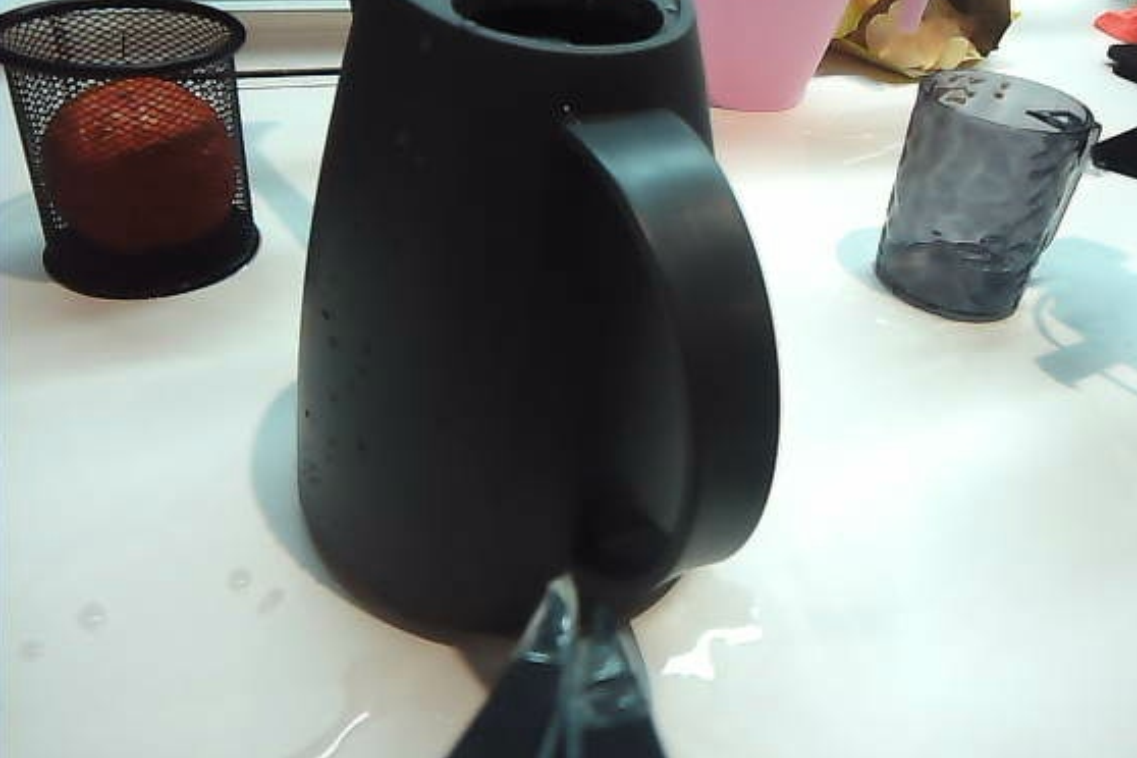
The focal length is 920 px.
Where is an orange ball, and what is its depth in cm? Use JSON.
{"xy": [139, 153], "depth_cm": 35.4}
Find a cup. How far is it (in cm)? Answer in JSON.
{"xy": [999, 143], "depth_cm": 39.7}
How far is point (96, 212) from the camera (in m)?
0.361
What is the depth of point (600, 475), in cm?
23.6
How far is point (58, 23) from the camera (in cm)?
37.6
